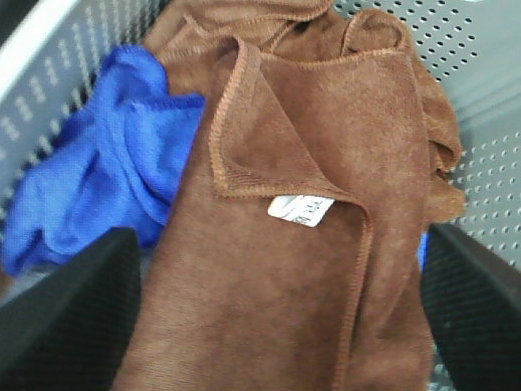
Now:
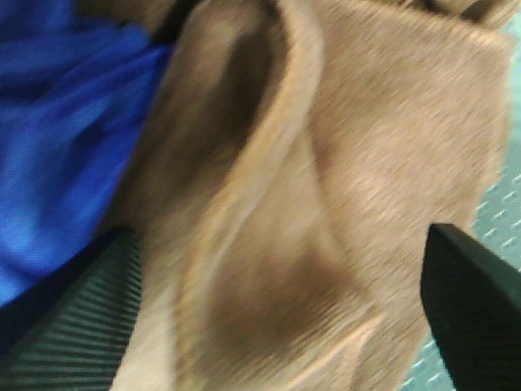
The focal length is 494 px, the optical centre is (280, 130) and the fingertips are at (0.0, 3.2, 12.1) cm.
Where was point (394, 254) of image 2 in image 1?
[382, 194]
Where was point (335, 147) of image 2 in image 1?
[326, 140]
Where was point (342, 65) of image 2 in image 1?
[315, 97]
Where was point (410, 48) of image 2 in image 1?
[348, 75]
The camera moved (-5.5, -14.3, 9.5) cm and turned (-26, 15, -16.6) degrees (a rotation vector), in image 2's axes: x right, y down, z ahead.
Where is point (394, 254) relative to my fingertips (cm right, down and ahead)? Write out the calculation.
Match in image 1: (382, 194)
Lens distortion: small
With the camera's turn undone = (382, 194) rotated by (26, -15, 16.6) degrees = (263, -25)
Shift in y = -25 - 254 = -279 px
Pixels from centre = -25 - 130 = -155 px
Depth = (focal length * move down - pixels from centre * move ahead) / shift = (494 * (-14.3) - (-155) * 9.5) / (-279) = (-7064.2 - (-1472.5)) / (-279) = -5591.7 / (-279) = 20.0 cm
Right of the camera = (x - centre x) * depth / focal length = (394 - 280) * 20.0 / 494 = 4.6 cm
Down from the camera = (y - centre y) * depth / focal length = (254 - 130) * 20.0 / 494 = 5.0 cm
Offset = (right, down, depth) - fingertips = (4.6, 5.0, 20.0) - (0.0, 3.2, 12.1) = (4.6, 1.8, 7.9) cm
Would closing now pinch that exact spot? no
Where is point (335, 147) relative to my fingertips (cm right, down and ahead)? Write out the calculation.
Match in image 1: (326, 140)
Lens distortion: small
With the camera's turn undone = (326, 140) rotated by (26, -15, 16.6) degrees = (224, -103)
Shift in y = -103 - 147 = -250 px
Pixels from centre = -103 - 130 = -233 px
Depth = (focal length * move down - pixels from centre * move ahead) / shift = (494 * (-14.3) - (-233) * 9.5) / (-250) = (-7064.2 - (-2213.5)) / (-250) = -4850.7 / (-250) = 19.4 cm
Right of the camera = (x - centre x) * depth / focal length = (335 - 280) * 19.4 / 494 = 2.2 cm
Down from the camera = (y - centre y) * depth / focal length = (147 - 130) * 19.4 / 494 = 0.7 cm
Offset = (right, down, depth) - fingertips = (2.2, 0.7, 19.4) - (0.0, 3.2, 12.1) = (2.2, -2.5, 7.3) cm
Would closing now pinch that exact spot? no
